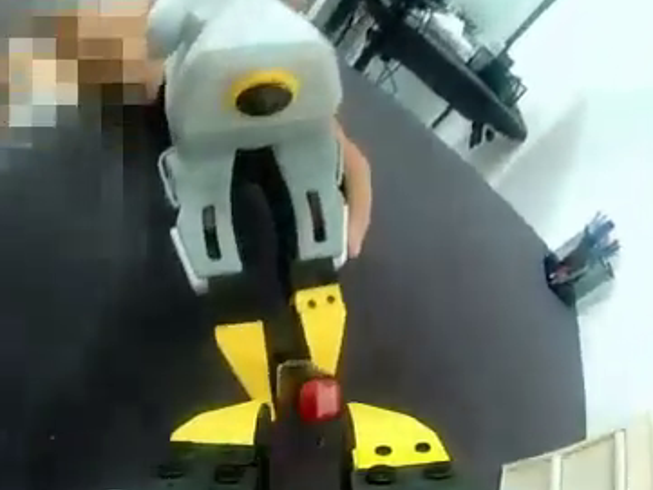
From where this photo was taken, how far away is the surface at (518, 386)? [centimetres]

35.4 centimetres

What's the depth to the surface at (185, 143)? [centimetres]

15.2 centimetres

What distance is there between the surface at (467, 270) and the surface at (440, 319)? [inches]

3.9 inches

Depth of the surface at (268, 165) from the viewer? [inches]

7.3 inches

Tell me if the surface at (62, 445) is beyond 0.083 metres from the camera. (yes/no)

yes

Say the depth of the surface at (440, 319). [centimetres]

34.0 centimetres

